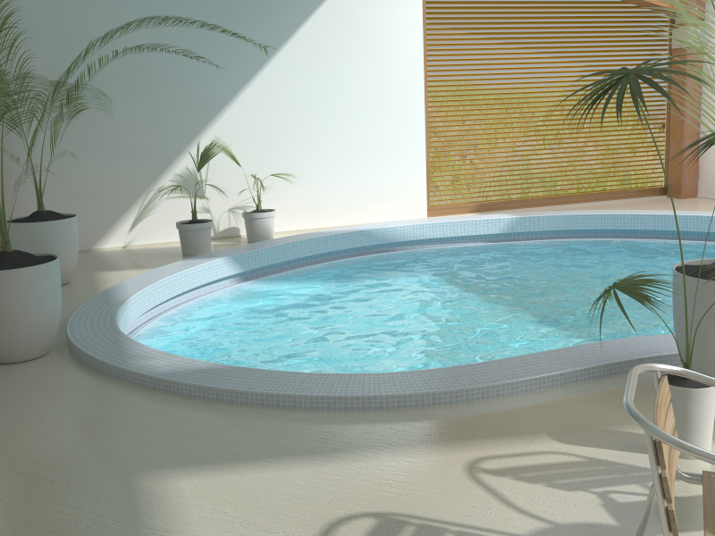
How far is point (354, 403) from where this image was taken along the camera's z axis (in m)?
4.13

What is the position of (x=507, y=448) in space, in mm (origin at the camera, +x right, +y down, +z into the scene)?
(677, 819, 3615)

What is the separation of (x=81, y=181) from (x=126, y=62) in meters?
1.50

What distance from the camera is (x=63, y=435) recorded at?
12.9 feet

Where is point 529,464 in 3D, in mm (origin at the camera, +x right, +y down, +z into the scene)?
(742, 850, 3449)

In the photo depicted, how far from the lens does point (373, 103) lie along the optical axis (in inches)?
406

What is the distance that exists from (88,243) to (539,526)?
761 cm

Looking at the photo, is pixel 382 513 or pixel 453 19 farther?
pixel 453 19

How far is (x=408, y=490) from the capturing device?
10.7 ft

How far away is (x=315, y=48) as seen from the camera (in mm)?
9915

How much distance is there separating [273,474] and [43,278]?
247 centimetres

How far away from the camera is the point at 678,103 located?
38.5ft

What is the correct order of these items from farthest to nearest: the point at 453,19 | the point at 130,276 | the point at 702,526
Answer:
the point at 453,19 > the point at 130,276 > the point at 702,526

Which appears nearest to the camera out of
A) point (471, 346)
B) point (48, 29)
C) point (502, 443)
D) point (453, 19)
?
point (502, 443)

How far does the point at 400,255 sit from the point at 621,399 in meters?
5.68

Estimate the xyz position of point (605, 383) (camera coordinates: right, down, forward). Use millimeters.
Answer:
(1359, 634, 4388)

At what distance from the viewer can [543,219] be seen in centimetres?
1028

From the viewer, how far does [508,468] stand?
11.2ft

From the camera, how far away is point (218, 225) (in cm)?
988

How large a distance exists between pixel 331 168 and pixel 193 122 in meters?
1.85

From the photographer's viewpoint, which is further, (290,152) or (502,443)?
(290,152)

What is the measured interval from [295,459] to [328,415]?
1.71 ft

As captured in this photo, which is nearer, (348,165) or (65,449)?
(65,449)
